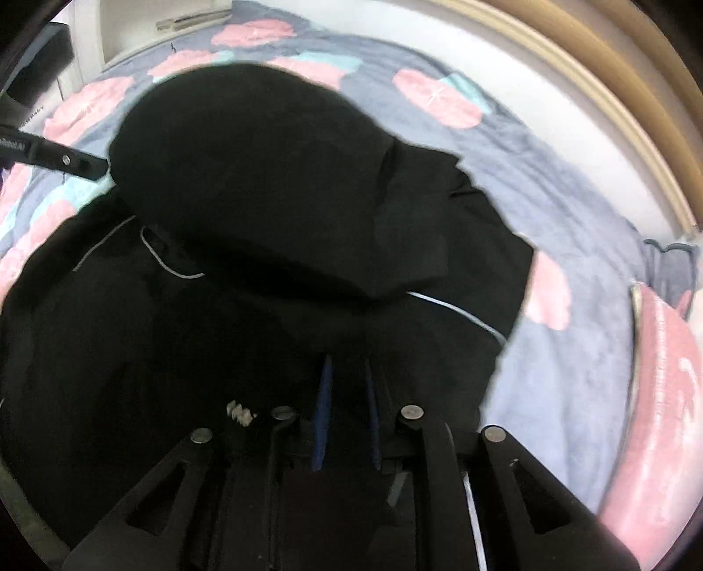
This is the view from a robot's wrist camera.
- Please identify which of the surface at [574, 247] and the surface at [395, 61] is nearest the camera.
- the surface at [574, 247]
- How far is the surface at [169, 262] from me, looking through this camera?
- 17.7 centimetres
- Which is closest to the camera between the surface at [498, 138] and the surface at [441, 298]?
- the surface at [441, 298]
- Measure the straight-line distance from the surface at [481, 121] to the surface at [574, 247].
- 33.0 centimetres
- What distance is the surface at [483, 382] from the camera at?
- 19.6 centimetres
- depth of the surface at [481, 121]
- 45.7 centimetres
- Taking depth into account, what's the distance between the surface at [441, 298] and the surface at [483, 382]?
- 8.1 centimetres
